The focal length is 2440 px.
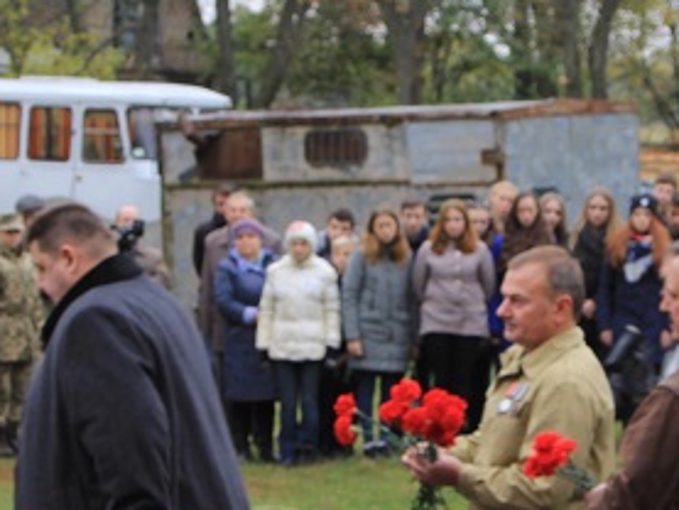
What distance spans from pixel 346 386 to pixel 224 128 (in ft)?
35.3

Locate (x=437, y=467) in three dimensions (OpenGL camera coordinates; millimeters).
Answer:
(286, -620, -7102)

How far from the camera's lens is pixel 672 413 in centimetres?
637

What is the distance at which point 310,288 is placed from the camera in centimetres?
1755

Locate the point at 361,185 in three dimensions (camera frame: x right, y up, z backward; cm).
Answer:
(25, 79, -2756)

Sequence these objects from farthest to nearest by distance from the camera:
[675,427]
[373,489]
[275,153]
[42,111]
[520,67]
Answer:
[520,67] > [42,111] > [275,153] > [373,489] > [675,427]

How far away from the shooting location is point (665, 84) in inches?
2203

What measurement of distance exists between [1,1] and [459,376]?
94.4 feet

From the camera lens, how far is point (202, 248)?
2012cm

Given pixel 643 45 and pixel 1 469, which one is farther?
pixel 643 45

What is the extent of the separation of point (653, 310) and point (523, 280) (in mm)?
10436

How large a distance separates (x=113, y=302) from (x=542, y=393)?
4.47 ft

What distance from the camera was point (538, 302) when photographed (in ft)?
23.3

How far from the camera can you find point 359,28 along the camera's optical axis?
1869 inches

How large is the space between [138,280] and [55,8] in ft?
142

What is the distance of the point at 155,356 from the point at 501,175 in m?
20.6

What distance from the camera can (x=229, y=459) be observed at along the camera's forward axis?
22.4 feet

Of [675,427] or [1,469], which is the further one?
[1,469]

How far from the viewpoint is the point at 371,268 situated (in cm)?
1791

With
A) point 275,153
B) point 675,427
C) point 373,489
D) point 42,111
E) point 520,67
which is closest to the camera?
point 675,427

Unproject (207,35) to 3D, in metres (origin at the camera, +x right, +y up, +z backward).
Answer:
(-2.74, 4.55, -51.09)

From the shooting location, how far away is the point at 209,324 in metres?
18.0

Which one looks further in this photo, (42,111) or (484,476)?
(42,111)
